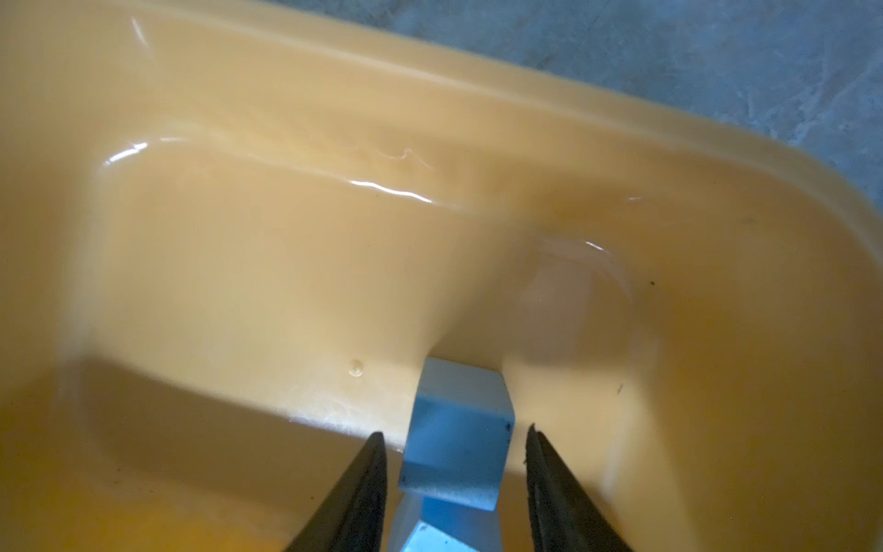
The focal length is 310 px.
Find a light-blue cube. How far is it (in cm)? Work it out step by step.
Location: (464, 415)
Edge pixels: (410, 422), (508, 445)
Apparent span = sqrt((508 - 410)^2 + (445 - 422)^2) = 101 px
Real span ≈ 2.8 cm
Distance = focal length * real span / apparent span = 310 * 2.8 / 101 = 8.6 cm
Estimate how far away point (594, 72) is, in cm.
11.8
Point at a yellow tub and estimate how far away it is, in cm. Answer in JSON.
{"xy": [299, 200], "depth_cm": 11.7}
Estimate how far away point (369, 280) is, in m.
0.120
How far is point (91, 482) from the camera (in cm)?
11.9
